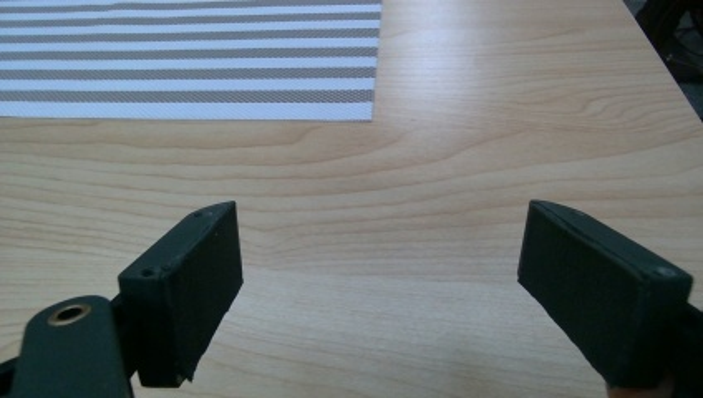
The distance between the lens and the spot at (410, 151) is 18.6 centimeters.
Measured point to point, the spot at (425, 218) and the spot at (650, 118) are 13.4 centimeters apart.
Judging by eye, the spot at (650, 118) is 18.6 centimeters from the camera.
Of the spot at (423, 292) and the spot at (581, 274), the one nearer the lens is the spot at (581, 274).
The actual distance between the spot at (423, 292) and the spot at (72, 160) is close to 20.3 centimeters.
The spot at (72, 160) lies at roughly 20.1 centimeters from the camera.
